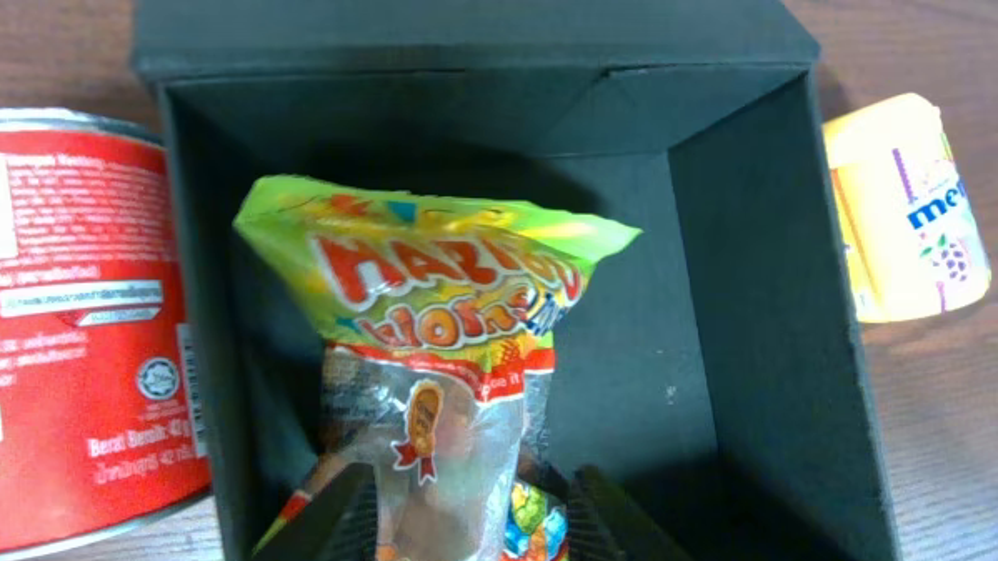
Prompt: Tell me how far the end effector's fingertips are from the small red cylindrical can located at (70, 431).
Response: The small red cylindrical can located at (70, 431) is 0.097 metres away.

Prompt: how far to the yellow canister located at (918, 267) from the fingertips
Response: 0.232 metres.

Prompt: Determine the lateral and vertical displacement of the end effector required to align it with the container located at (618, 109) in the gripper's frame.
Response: To line the gripper up with the container located at (618, 109) in its own frame, it should move 0.052 metres to the right and 0.050 metres up.

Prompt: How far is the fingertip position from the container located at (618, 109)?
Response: Estimated at 0.144 metres.

